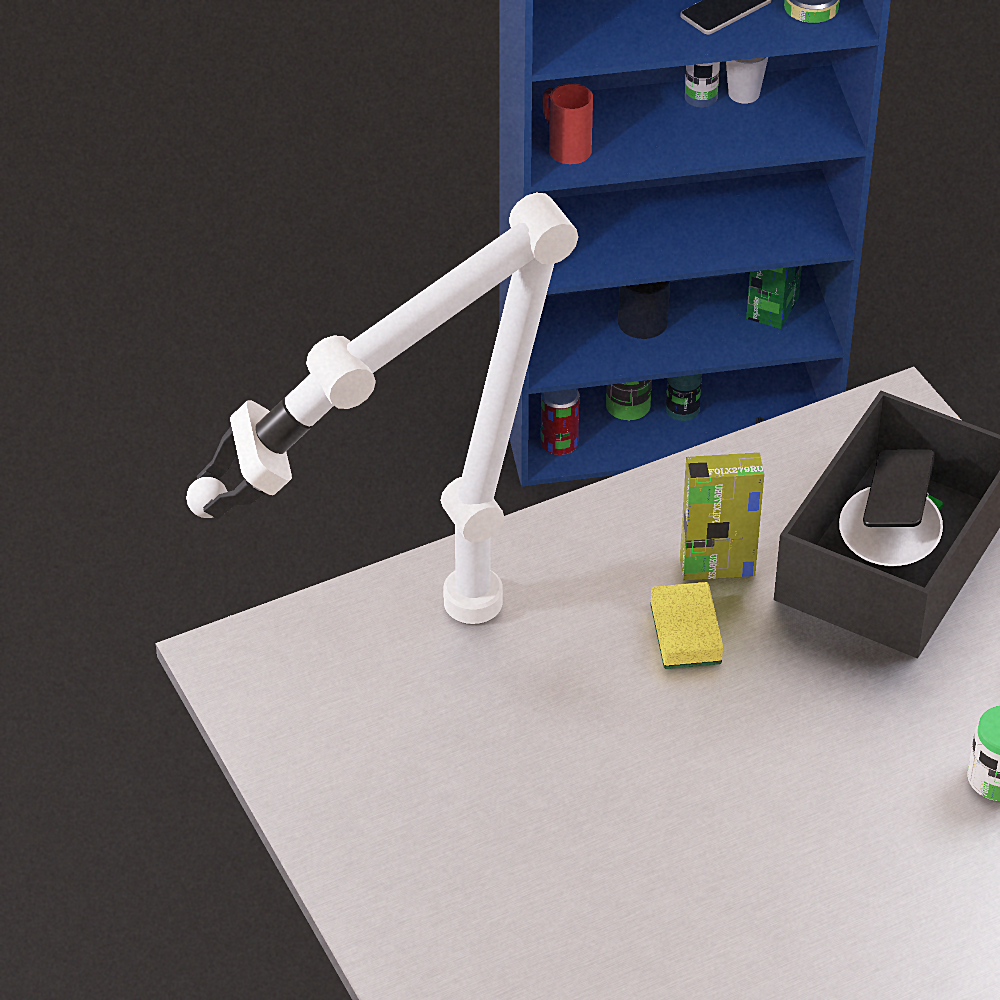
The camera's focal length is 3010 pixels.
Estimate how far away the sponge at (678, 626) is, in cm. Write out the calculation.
Real size ≈ 7.9 cm
Edge pixels: (656, 631), (716, 619)
Apparent size = √((716 - 656)² + (631 - 619)²) = 61 px
Distance = focal length · real size / apparent size = 3010 · 7.9 / 61 = 389.8 cm
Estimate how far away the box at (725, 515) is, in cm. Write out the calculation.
Real size ≈ 9.8 cm
Edge pixels: (683, 513), (759, 518)
Apparent size = √((759 - 683)² + (518 - 513)²) = 76 px
Distance = focal length · real size / apparent size = 3010 · 9.8 / 76 = 388.1 cm
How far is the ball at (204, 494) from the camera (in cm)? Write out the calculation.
Real size ≈ 4.5 cm
Edge pixels: (195, 513), (213, 478)
Apparent size = √((213 - 195)² + (513 - 478)²) = 39 px
Distance = focal length · real size / apparent size = 3010 · 4.5 / 39 = 347.3 cm
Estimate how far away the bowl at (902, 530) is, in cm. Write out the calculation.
Real size ≈ 13.0 cm
Edge pixels: (839, 520), (940, 537)
Apparent size = √((940 - 839)² + (537 - 520)²) = 102 px
Distance = focal length · real size / apparent size = 3010 · 13.0 / 102 = 383.6 cm
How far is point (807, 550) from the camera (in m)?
3.728
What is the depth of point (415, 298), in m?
3.382
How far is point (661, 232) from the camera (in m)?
5.009
